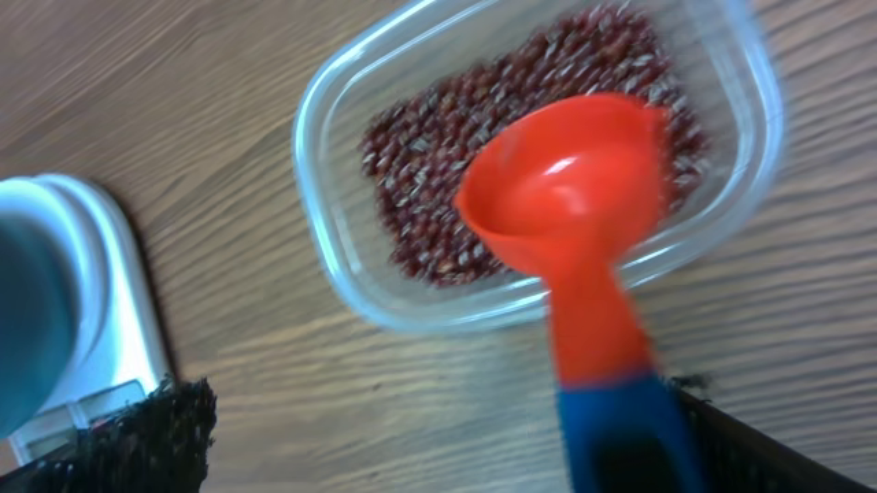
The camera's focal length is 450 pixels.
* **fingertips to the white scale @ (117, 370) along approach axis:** 15.4 centimetres
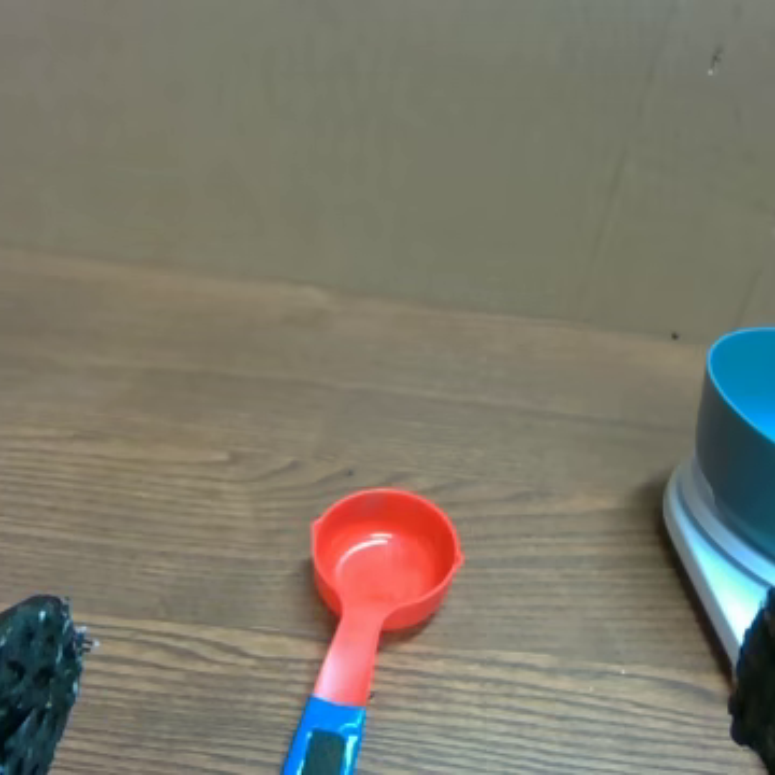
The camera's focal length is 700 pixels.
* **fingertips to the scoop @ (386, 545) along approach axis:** 19.3 centimetres
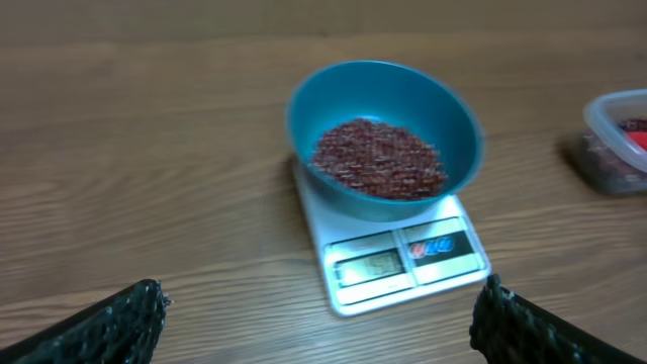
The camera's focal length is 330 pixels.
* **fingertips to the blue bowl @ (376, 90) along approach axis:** 29.2 centimetres
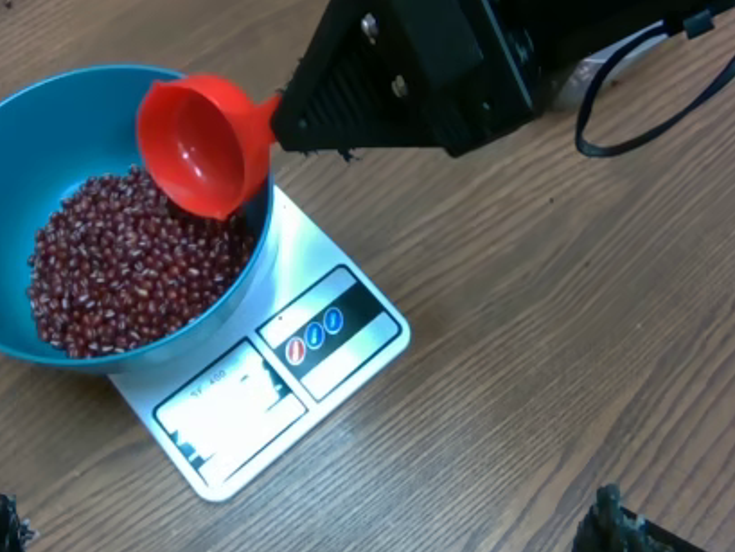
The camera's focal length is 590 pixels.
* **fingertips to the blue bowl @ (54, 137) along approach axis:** 26.7 centimetres
